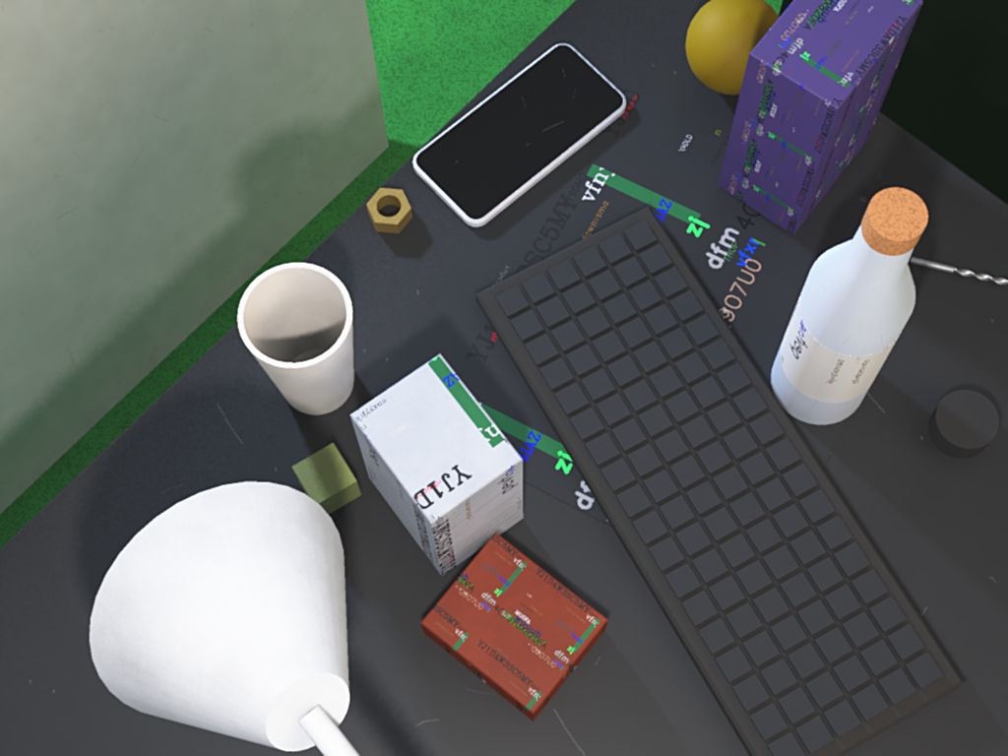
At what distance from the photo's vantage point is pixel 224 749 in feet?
3.043

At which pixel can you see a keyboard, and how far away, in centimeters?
(717, 496), 96.1 centimeters

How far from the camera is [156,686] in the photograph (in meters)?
0.702

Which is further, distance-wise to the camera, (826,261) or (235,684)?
(826,261)

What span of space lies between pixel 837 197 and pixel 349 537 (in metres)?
0.393

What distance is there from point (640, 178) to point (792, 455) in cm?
21.9

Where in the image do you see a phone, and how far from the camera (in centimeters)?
(519, 134), 106.3 centimeters

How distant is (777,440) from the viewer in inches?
38.45

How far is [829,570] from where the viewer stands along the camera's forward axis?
943 millimetres

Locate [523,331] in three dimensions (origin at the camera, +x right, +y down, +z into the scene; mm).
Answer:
(12, -30, 1002)

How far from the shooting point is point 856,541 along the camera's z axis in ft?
3.125

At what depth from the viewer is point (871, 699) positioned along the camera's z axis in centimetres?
91.6

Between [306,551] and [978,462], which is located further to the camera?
[978,462]

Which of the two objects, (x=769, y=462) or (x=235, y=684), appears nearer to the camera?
(x=235, y=684)

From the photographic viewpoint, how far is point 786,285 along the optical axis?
1029 millimetres

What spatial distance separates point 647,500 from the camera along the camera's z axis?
961 millimetres

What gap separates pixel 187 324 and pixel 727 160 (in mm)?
915

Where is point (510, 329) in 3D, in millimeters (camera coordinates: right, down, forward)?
(4, -31, 1006)

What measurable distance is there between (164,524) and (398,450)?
19.1cm
